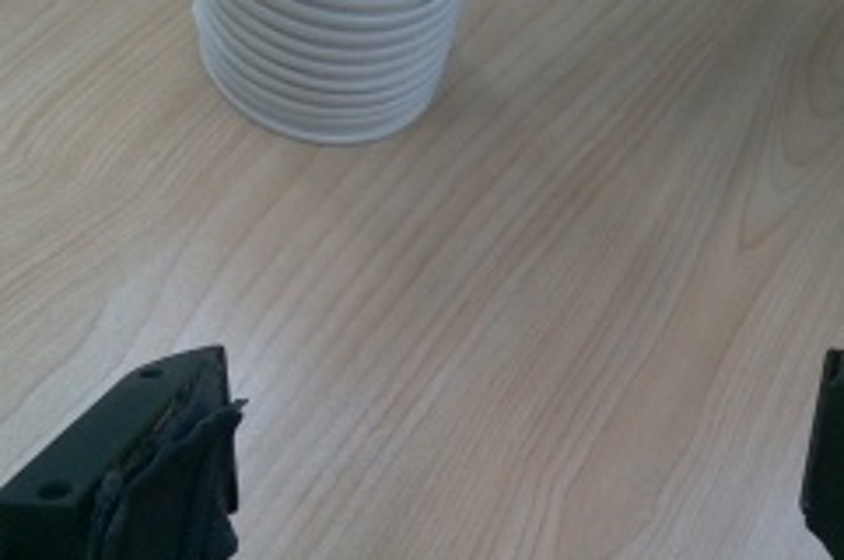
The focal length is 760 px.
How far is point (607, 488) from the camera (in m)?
0.197
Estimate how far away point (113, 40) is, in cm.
21.5
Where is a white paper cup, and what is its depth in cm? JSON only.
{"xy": [323, 33], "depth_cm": 18.3}
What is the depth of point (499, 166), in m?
0.231
